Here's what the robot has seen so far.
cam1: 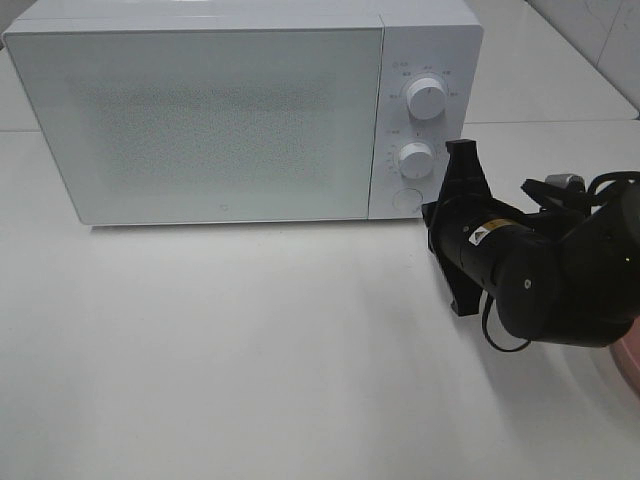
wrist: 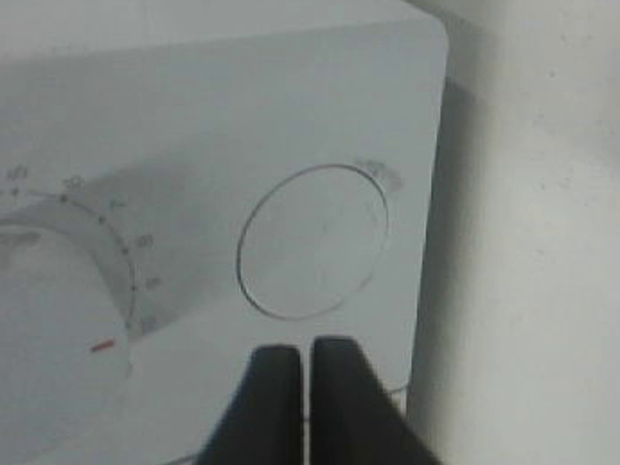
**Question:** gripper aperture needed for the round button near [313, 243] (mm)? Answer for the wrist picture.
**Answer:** 34 mm.

